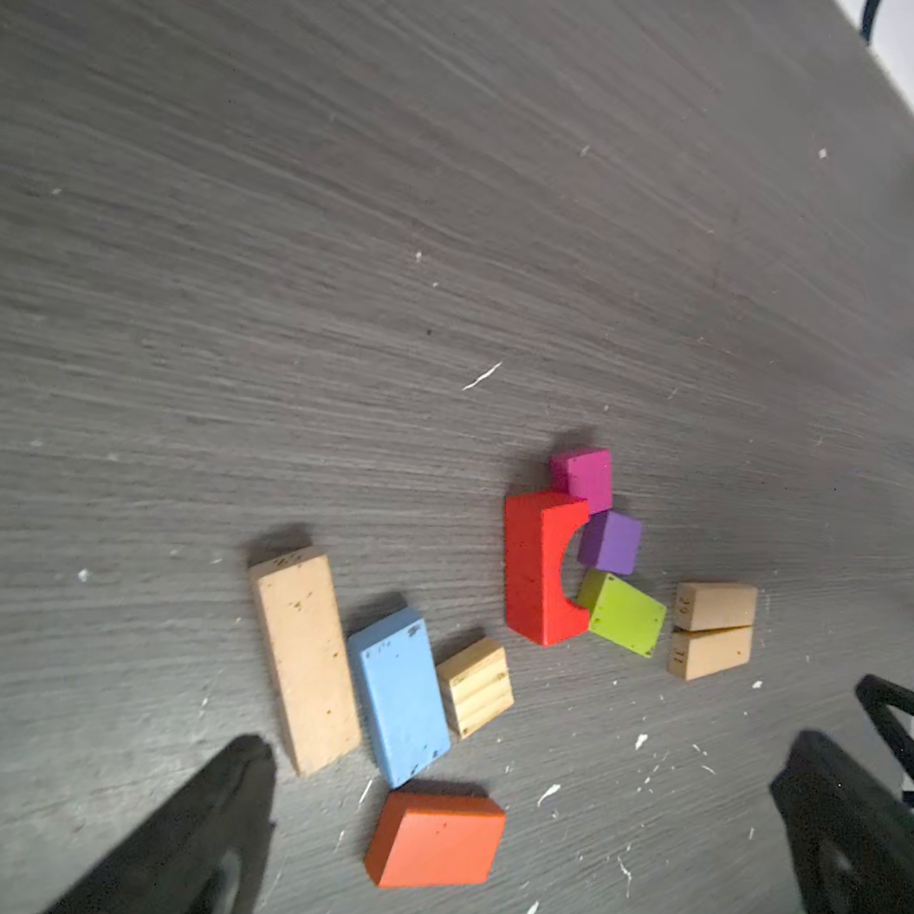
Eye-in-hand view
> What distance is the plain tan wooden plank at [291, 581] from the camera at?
approximately 206 millimetres
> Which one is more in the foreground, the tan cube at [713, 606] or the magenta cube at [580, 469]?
the magenta cube
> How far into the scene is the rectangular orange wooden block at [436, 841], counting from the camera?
approximately 253 millimetres
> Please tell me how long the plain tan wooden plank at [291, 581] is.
approximately 78 millimetres
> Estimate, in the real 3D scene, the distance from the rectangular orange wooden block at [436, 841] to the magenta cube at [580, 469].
approximately 168 millimetres
